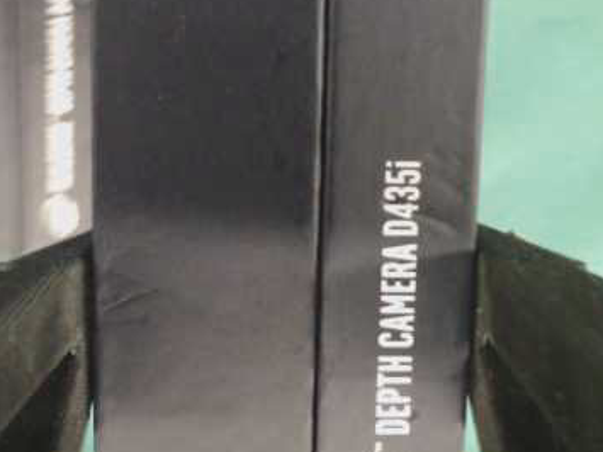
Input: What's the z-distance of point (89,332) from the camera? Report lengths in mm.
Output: 144 mm.
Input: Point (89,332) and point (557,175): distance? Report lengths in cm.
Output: 29.2 cm.
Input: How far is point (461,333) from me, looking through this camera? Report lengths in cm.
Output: 14.4 cm.
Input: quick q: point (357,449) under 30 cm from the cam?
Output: Yes.
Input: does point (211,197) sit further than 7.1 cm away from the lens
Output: Yes.
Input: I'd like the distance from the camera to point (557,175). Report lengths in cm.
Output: 40.7 cm.
